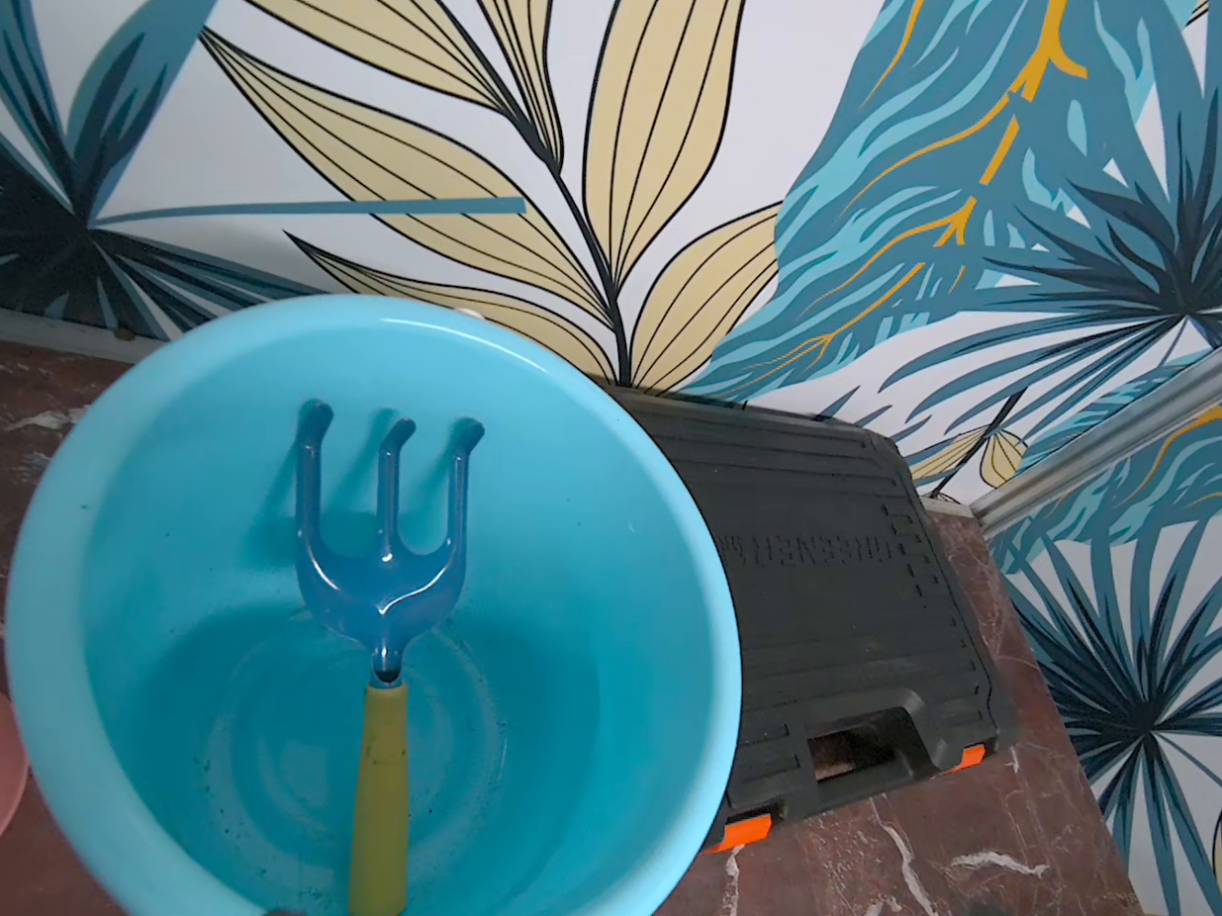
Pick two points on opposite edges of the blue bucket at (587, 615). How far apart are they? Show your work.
Physical span ≈ 20.4 cm
Edges: (25, 520), (722, 789)
Span in pixels = sqrt((722 - 25)^2 + (789 - 520)^2) = 747 px
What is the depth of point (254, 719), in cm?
31.8
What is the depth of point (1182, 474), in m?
0.680
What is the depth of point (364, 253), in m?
0.382
